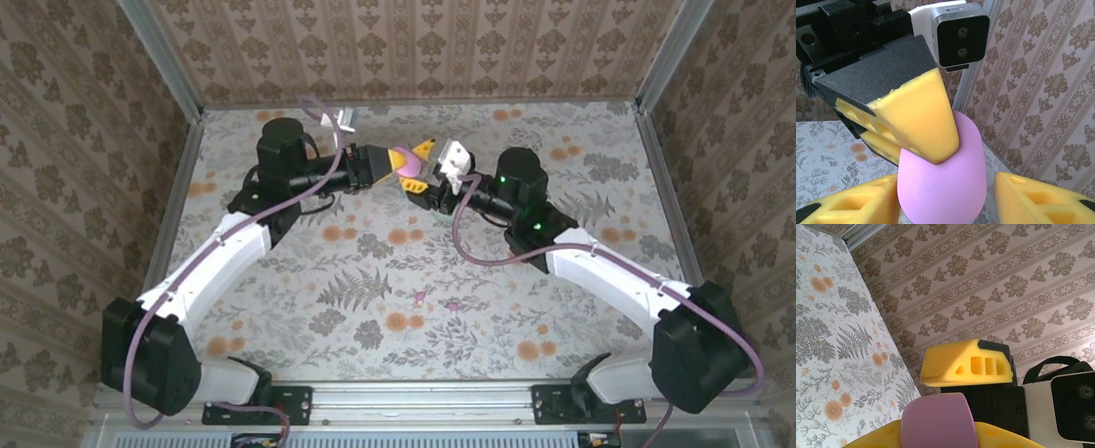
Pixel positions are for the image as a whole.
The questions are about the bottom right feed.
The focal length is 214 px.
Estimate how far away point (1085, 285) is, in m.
0.604
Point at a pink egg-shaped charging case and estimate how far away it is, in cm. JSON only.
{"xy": [935, 431], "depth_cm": 6.8}
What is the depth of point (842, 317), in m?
0.546
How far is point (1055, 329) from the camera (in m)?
0.651
